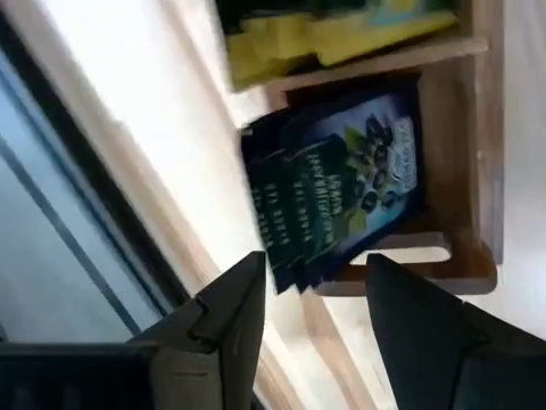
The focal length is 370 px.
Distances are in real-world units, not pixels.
| point [170, 42] / point [516, 290] distance | 21.9 cm. |
| point [516, 290] depth | 18.3 cm. |
| point [170, 42] camera range | 19.0 cm. |
| point [49, 44]–point [523, 171] distance | 25.7 cm. |
| lens-to-point [1, 32] distance | 21.4 cm. |
| closest to lens, point [523, 171] or point [75, 24] | Point [523, 171]. |
| lens-to-point [35, 67] distance | 22.2 cm. |
| point [49, 44] depth estimate | 21.5 cm. |
